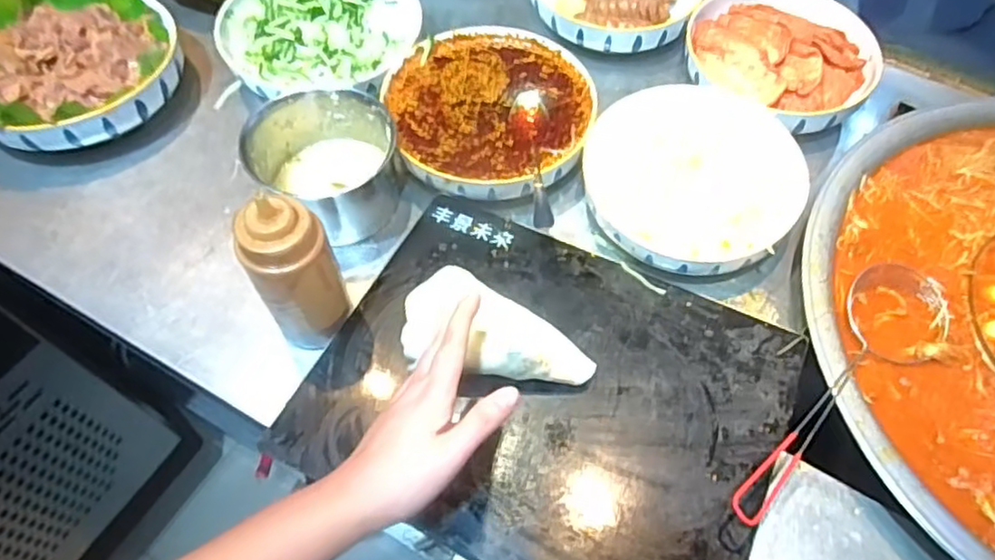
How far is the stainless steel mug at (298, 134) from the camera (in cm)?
69.1
